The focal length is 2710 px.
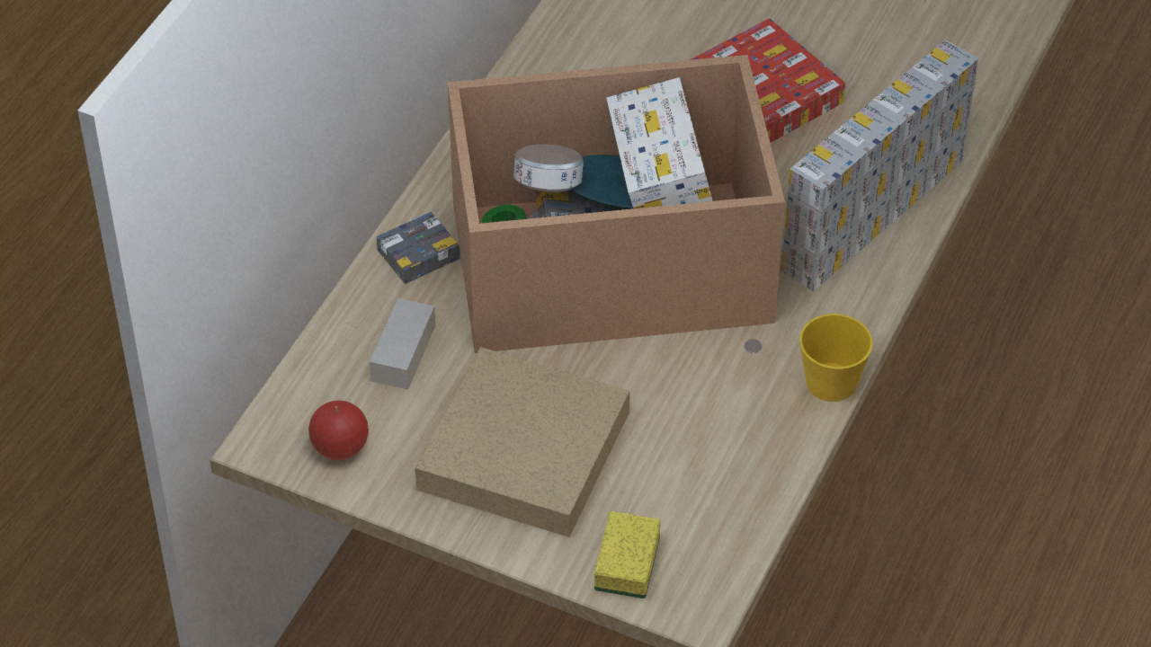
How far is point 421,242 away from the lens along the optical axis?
136.53 inches

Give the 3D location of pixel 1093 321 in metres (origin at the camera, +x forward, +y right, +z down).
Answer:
(4.304, 0.821, -0.004)

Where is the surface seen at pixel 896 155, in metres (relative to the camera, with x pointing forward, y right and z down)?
(3.424, 0.405, -0.212)

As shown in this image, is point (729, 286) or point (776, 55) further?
point (776, 55)

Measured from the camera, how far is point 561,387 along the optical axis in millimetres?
3287

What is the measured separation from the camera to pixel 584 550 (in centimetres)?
317.9

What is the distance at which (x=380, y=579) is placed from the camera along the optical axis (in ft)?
13.026

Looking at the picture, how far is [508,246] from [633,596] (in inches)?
17.59

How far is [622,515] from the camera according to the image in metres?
3.170

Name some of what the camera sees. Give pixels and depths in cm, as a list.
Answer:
- box (417, 247): 346.2 cm

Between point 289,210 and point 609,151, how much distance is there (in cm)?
41.8

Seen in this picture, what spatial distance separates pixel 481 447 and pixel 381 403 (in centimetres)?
16.8

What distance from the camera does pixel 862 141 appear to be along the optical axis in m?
3.362

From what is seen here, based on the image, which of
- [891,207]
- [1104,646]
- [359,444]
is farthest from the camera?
[1104,646]

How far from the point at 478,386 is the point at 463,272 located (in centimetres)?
22.5

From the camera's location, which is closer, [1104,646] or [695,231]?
[695,231]

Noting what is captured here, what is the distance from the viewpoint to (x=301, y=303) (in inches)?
140.28

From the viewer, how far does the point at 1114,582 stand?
396.7 cm
